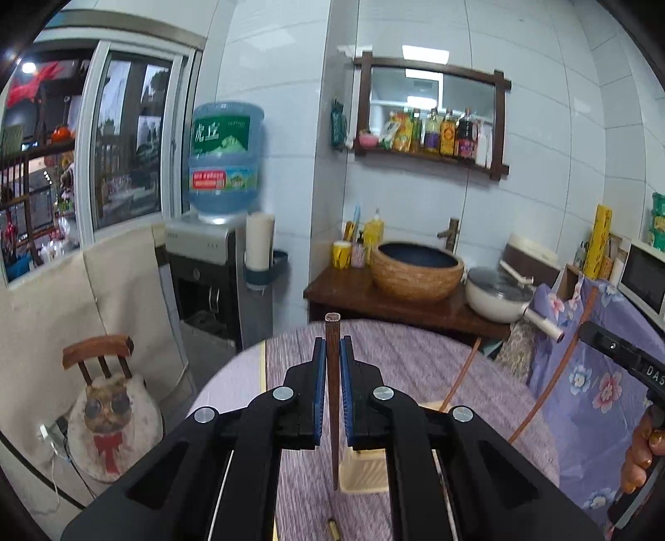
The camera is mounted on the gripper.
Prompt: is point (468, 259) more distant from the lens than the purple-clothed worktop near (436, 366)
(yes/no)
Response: Yes

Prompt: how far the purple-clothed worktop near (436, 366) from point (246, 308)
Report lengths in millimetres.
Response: 657

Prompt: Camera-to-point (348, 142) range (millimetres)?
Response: 900

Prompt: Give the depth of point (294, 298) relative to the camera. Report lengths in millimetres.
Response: 1044

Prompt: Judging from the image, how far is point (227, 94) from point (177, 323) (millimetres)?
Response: 998

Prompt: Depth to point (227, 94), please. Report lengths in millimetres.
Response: 799

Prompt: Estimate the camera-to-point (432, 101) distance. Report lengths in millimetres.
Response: 925

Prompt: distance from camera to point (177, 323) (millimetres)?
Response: 928

